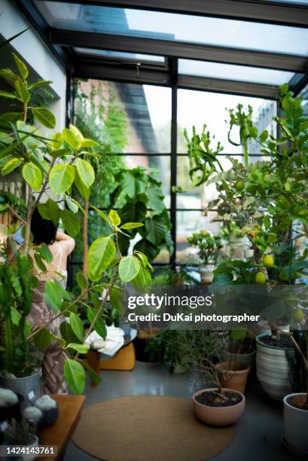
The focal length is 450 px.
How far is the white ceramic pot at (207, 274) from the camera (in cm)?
511.7
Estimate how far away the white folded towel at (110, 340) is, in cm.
406.6
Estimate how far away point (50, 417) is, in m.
1.589
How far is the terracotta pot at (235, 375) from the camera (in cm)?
363.7
